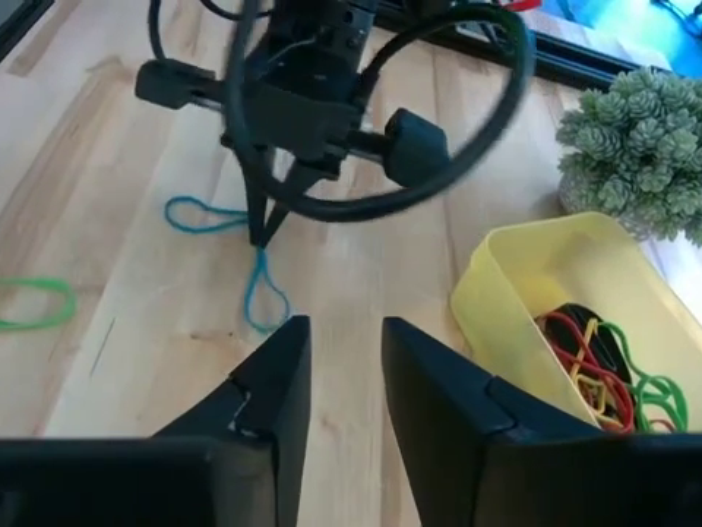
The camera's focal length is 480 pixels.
nearer the camera, the spot at (683, 32) or the spot at (648, 372): spot at (648, 372)
deeper of the spot at (392, 287) and the spot at (28, 375): spot at (392, 287)
3D distance between the spot at (212, 53) and the spot at (410, 139) (centimetres): 26
camera depth of the spot at (410, 139) (centimetres): 27
depth to the spot at (212, 53) (centimetres): 43
the spot at (318, 344) to the spot at (683, 32) straight line (centimetres): 420
the spot at (318, 344) depth (centimetres): 30
